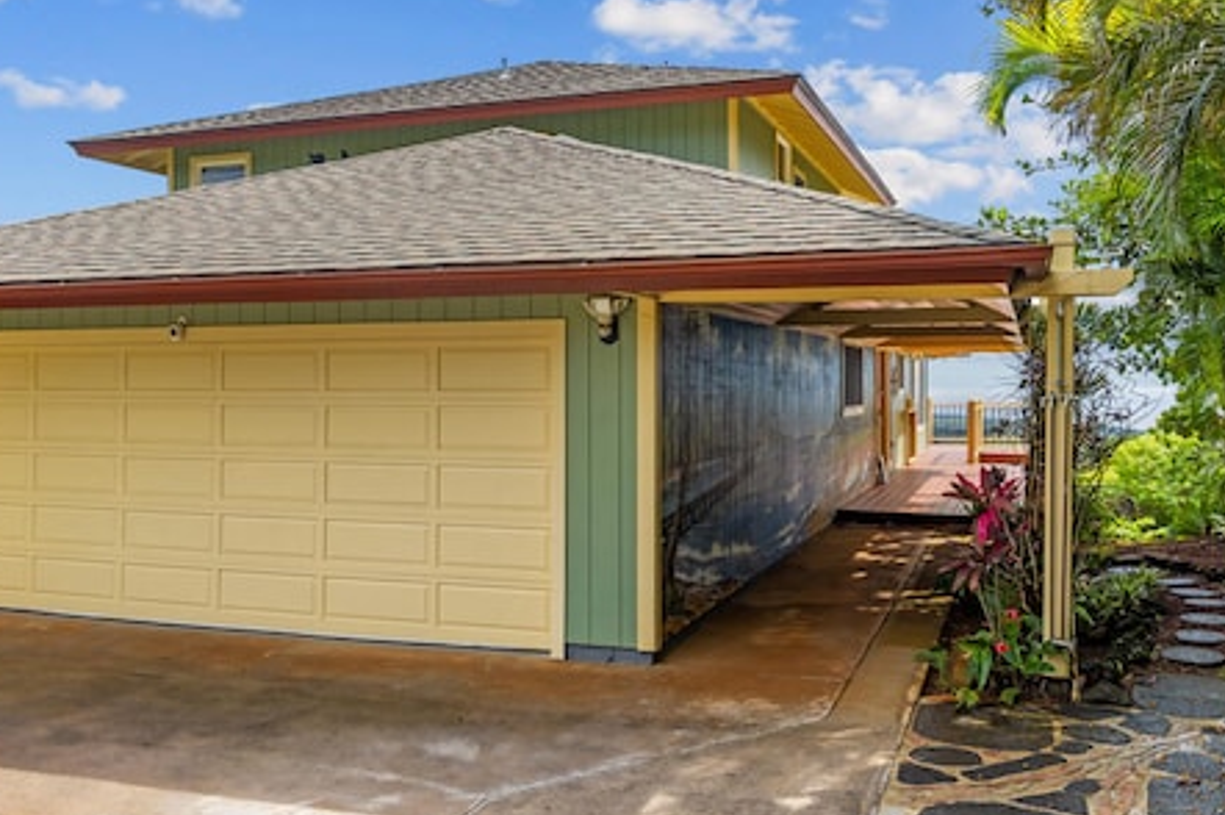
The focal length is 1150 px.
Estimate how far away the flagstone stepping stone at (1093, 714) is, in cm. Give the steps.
Edges: (1060, 711), (1125, 713)
Physical size ≈ 35.5 cm
Apparent size = sqrt((1125 - 1060)^2 + (713 - 711)^2) = 65 px
Depth = focal length * physical size / apparent size = 1150 * 35.5 / 65 = 628.1 cm
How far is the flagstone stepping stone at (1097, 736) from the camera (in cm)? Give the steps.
Edges: (1063, 730), (1131, 738)
Physical size ≈ 35.5 cm
Apparent size = sqrt((1131 - 1063)^2 + (738 - 730)^2) = 68 px
Depth = focal length * physical size / apparent size = 1150 * 35.5 / 68 = 600.4 cm
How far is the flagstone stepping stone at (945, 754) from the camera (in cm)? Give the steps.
Edges: (909, 754), (980, 757)
Physical size ≈ 35.3 cm
Apparent size = sqrt((980 - 909)^2 + (757 - 754)^2) = 71 px
Depth = focal length * physical size / apparent size = 1150 * 35.3 / 71 = 571.8 cm
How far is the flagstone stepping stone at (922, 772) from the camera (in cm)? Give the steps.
Edges: (899, 763), (956, 781)
Physical size ≈ 27.8 cm
Apparent size = sqrt((956 - 899)^2 + (781 - 763)^2) = 60 px
Depth = focal length * physical size / apparent size = 1150 * 27.8 / 60 = 532.8 cm
